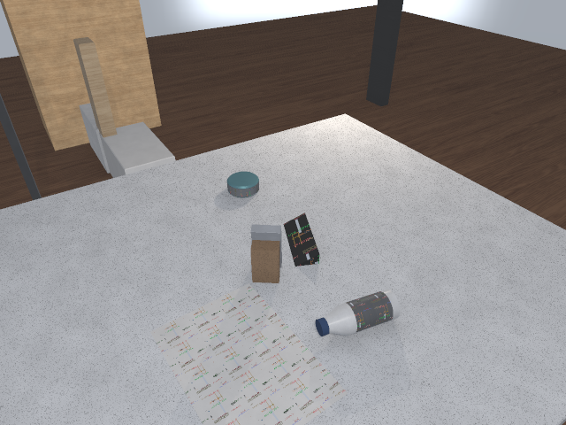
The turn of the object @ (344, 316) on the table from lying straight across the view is 22 degrees.
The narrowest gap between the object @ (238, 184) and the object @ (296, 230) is 5.7 inches.
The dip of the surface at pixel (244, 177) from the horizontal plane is 0 degrees.
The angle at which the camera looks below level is 36 degrees.
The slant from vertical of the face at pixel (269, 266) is 0 degrees.
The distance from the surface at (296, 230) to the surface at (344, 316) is 11.8 inches.
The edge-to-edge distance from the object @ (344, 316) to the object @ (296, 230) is 5.8 inches.
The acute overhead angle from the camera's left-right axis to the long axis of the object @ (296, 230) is 81 degrees.
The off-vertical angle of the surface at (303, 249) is 62 degrees.
